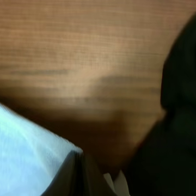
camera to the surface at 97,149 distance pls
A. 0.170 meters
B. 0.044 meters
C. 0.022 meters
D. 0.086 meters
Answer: A. 0.170 meters
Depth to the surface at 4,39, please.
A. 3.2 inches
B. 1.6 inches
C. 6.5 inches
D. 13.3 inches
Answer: C. 6.5 inches
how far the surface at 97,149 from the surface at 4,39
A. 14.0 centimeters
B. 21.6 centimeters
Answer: A. 14.0 centimeters
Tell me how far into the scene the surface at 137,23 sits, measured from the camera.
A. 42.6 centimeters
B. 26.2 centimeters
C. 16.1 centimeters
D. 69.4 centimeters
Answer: C. 16.1 centimeters
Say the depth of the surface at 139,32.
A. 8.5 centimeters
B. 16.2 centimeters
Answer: B. 16.2 centimeters
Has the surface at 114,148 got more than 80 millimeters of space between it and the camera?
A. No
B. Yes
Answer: B. Yes
